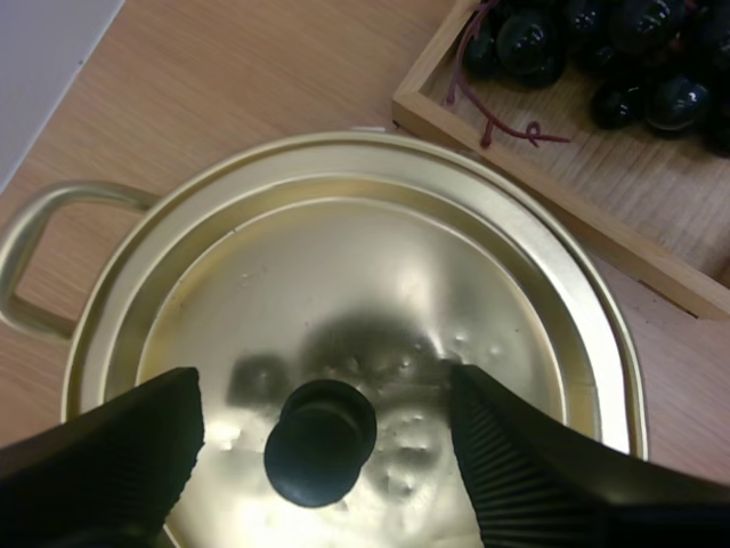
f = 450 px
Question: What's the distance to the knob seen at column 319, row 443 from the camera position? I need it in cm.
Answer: The depth is 10.3 centimeters.

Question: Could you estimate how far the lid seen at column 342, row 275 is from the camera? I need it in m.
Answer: Close to 0.134 meters.

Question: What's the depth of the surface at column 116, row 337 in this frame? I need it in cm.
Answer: About 13.7 centimeters.

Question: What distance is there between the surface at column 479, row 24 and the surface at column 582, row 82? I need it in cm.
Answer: The distance is about 5.3 centimeters.

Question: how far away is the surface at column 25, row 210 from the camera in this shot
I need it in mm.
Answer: Looks like 121 millimeters.

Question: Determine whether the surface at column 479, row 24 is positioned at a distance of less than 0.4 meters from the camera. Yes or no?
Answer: Yes

